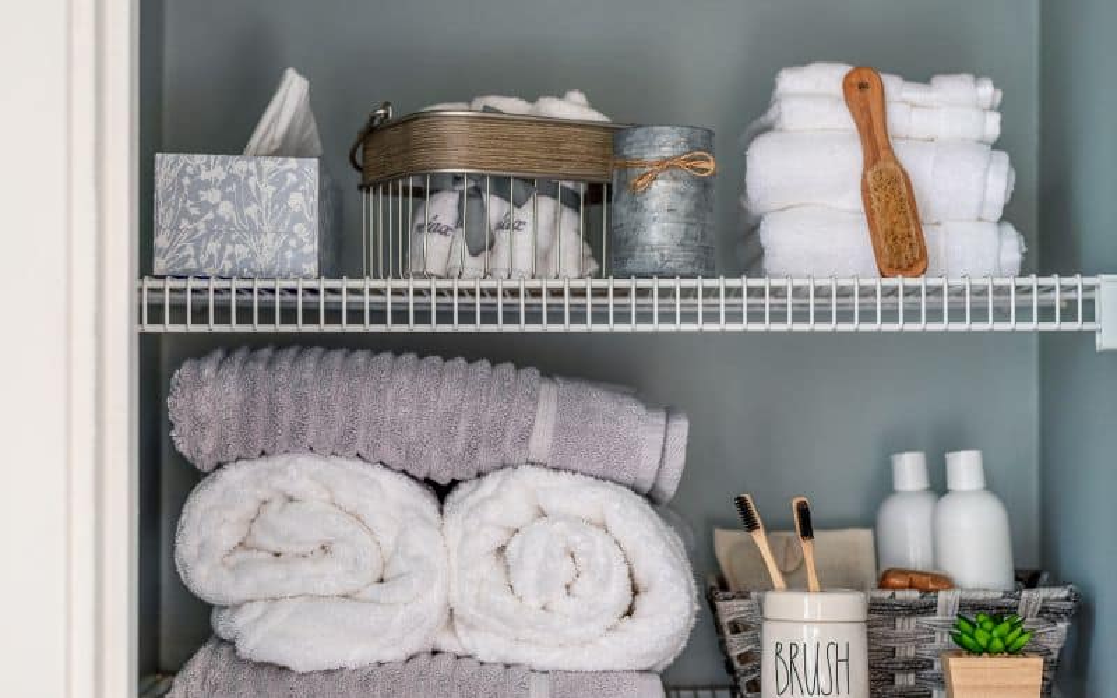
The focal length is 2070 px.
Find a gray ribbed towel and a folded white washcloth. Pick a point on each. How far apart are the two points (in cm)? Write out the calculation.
Gray ribbed towel: at (419, 418), depth: about 207.4 cm
Folded white washcloth: at (855, 246), depth: about 211.0 cm
Gap in the image plane: about 47.4 cm
Depth gap = 211.0 - 207.4 = 3.6 cm
Straight-line distance = sqrt(gap in the image plane^2 + depth gap^2) = sqrt(47.4^2 + 3.6^2) = 47.5 cm
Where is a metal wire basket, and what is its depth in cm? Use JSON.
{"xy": [483, 194], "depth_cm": 212.3}
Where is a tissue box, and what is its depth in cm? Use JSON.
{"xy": [245, 217], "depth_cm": 204.9}
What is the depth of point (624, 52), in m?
2.426
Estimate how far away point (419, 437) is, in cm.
207.4
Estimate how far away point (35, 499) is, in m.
1.783
